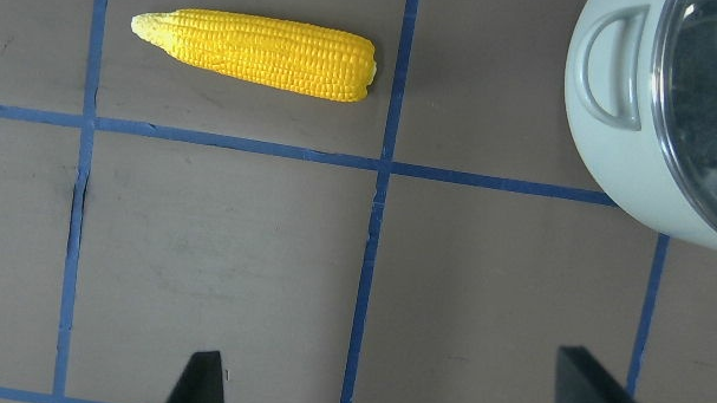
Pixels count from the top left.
Should you shift left or right to be lined up with the corn?
Answer: Left
Do the fingers need to come up or go down in the wrist cam's view to aim at the corn?
Answer: Up
Would a 200 millimeters advance of the TCP along its approach vector fall short of the corn? (Y/N)
Answer: Y
